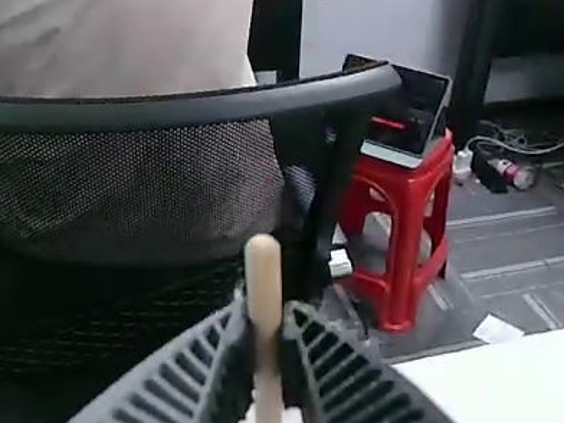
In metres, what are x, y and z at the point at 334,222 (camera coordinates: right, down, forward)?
(0.059, 0.012, 0.730)

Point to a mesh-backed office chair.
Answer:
(124, 192)

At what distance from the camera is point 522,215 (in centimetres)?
202.1

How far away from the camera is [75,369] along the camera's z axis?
73.5 cm

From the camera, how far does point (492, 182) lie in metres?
2.133

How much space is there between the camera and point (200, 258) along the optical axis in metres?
0.712

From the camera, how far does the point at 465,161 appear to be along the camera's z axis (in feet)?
7.075

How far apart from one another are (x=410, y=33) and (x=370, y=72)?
1751mm

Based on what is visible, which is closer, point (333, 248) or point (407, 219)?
point (333, 248)

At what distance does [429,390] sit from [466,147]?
1846 millimetres

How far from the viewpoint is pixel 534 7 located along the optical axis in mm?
2038

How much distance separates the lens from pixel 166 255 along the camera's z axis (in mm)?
697

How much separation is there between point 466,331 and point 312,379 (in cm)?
157.4

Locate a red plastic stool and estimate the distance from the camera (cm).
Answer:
(405, 206), 143.8 cm

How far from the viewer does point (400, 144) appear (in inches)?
57.50

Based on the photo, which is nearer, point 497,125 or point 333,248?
point 333,248

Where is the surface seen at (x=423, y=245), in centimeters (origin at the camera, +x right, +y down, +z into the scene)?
(36.9, 8.8, 168.6)

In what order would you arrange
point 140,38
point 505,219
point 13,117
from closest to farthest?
point 13,117 < point 140,38 < point 505,219

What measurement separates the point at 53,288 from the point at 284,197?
265 millimetres
